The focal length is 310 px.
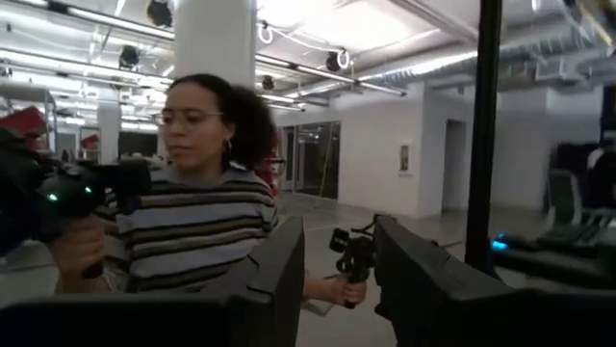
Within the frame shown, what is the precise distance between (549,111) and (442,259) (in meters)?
5.357

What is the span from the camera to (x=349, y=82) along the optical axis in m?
5.282

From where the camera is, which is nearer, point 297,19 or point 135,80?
point 297,19

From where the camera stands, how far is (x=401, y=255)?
0.272ft

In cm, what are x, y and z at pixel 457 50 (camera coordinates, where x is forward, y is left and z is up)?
(438.6, -209.3, 175.4)

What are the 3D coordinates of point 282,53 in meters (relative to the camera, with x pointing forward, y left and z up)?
(4.710, 0.412, 1.830)

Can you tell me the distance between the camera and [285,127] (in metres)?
5.757

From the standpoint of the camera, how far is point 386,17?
152.43 inches

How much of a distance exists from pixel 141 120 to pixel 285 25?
8.796ft

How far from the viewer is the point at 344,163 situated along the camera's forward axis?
5.742 meters

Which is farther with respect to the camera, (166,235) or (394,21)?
(394,21)

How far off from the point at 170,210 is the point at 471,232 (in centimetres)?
71.9

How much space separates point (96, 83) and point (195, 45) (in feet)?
12.992

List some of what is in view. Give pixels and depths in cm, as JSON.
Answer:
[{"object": "person", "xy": [197, 231], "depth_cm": 78.8}]

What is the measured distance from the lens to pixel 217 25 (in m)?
1.729

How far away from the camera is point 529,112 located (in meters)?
4.337

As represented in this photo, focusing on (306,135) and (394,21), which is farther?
(306,135)

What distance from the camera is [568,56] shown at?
13.060 feet
